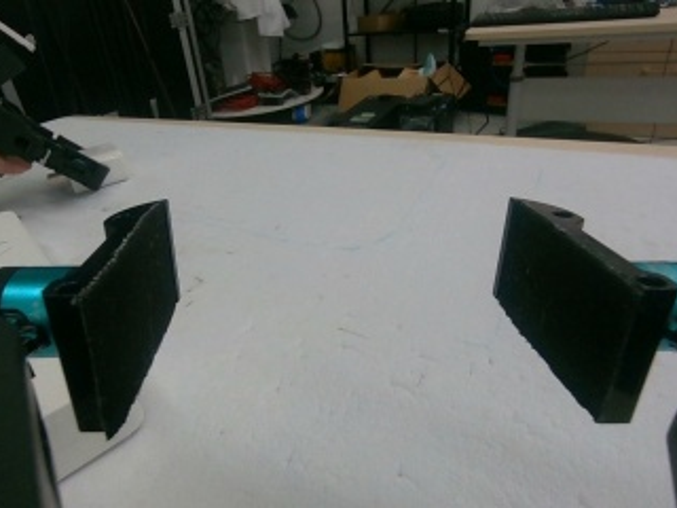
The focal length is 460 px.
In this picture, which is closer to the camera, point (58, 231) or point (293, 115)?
point (58, 231)

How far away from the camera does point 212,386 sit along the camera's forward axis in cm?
19.0

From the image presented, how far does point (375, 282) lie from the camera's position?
24.6 centimetres

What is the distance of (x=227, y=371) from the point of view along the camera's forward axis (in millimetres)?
197

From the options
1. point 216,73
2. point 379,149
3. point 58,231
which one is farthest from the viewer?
point 216,73

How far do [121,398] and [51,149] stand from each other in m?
0.34

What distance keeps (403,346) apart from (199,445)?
9.3 cm

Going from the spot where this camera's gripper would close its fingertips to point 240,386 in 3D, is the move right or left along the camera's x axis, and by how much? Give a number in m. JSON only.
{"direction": "left", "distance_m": 0.041}

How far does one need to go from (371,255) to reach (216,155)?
0.802 feet

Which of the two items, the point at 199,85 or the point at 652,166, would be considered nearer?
the point at 652,166

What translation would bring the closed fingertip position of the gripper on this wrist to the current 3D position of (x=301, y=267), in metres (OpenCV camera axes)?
(-0.021, 0.001, 0.150)

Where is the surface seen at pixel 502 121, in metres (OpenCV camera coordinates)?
(0.874, -0.710, 2.542)

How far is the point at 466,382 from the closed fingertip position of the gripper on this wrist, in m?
0.10

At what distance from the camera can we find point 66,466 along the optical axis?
15.3cm

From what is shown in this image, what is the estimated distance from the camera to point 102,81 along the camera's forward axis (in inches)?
77.86

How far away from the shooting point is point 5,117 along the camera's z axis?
31.4 cm

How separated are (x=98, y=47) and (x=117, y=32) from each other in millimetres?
125

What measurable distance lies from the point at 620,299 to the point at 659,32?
134.9cm

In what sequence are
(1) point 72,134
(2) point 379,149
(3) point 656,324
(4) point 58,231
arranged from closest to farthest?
(3) point 656,324 → (4) point 58,231 → (2) point 379,149 → (1) point 72,134

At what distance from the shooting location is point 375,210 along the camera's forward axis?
0.32 m

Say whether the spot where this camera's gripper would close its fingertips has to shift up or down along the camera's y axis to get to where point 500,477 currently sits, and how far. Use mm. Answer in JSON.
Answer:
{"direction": "down", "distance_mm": 65}

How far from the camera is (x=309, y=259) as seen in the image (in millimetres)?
270

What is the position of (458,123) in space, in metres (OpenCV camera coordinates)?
(0.633, -0.695, 2.513)

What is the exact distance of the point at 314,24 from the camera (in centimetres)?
305.7

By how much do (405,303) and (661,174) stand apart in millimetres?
229

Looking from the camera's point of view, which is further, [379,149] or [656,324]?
[379,149]

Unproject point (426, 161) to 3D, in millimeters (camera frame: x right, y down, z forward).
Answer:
(71, -76, 385)
